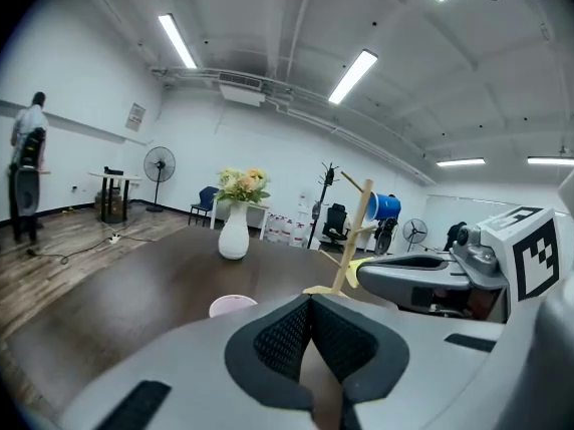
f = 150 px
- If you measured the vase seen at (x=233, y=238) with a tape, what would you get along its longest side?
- 0.187 meters.
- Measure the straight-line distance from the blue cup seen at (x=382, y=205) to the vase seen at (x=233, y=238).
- 0.432 meters.
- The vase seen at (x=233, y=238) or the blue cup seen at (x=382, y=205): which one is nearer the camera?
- The blue cup.
